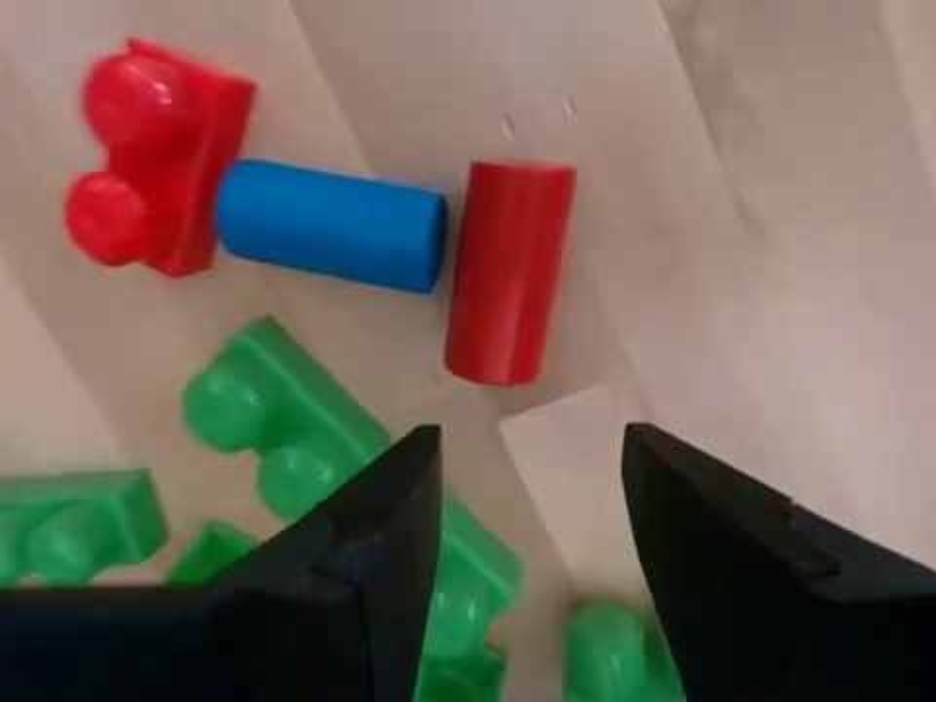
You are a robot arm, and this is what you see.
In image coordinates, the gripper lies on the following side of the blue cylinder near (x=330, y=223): right.
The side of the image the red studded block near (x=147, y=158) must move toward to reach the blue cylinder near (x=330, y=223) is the right.
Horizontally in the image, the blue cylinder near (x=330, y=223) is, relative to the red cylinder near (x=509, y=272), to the left.
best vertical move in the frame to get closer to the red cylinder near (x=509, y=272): up
